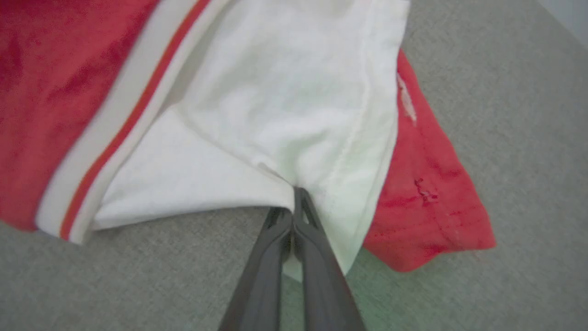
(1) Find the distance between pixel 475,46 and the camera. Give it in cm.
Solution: 11.6
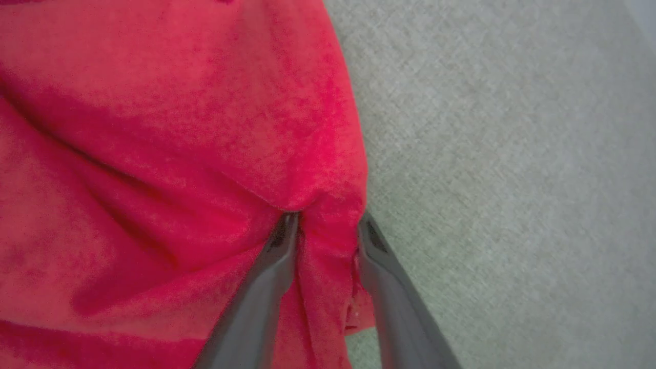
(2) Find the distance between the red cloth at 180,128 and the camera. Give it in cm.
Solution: 8.9
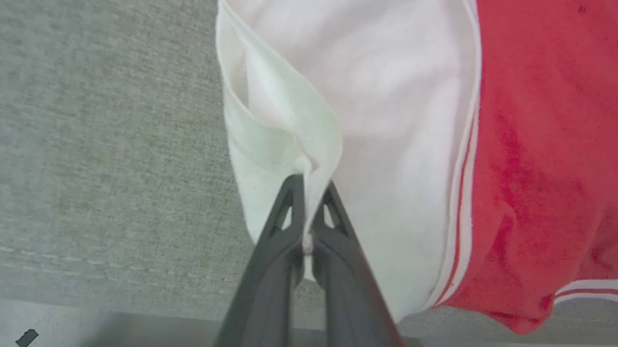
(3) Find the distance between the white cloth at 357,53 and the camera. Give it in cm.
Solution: 11.5
